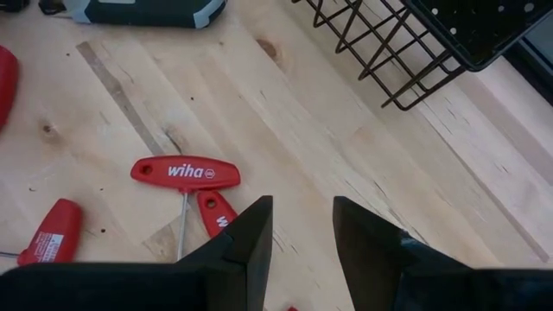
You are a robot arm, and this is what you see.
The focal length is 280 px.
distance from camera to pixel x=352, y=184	24 cm
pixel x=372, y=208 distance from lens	23 cm
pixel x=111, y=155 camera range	21 cm
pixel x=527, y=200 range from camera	26 cm
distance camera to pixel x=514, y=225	25 cm
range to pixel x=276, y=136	24 cm
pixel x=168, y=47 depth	24 cm
